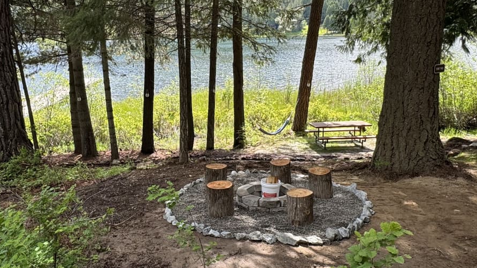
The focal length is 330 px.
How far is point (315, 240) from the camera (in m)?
2.676
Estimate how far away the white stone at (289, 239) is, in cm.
270.5
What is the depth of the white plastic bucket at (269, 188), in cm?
336.5
